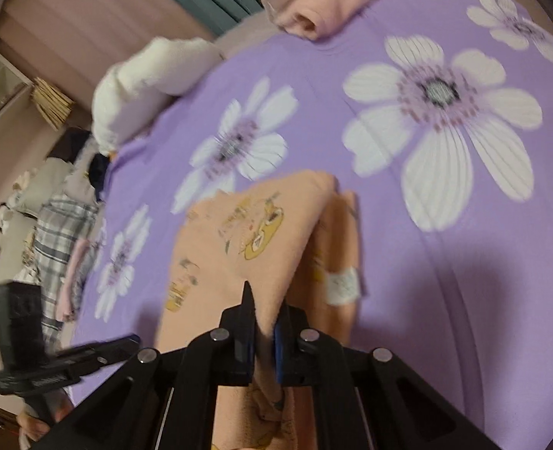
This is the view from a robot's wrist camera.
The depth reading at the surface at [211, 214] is 0.215 m.
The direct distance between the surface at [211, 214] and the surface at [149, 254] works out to 0.196 m.
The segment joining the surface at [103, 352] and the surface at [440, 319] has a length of 0.251 m.
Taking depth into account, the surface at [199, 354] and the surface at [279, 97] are 0.340 m apart.
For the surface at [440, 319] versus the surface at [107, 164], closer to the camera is the surface at [440, 319].
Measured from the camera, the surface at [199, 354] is 0.065 m away.
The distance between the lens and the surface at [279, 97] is 0.314 m.
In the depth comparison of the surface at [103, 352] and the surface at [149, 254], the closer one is the surface at [103, 352].
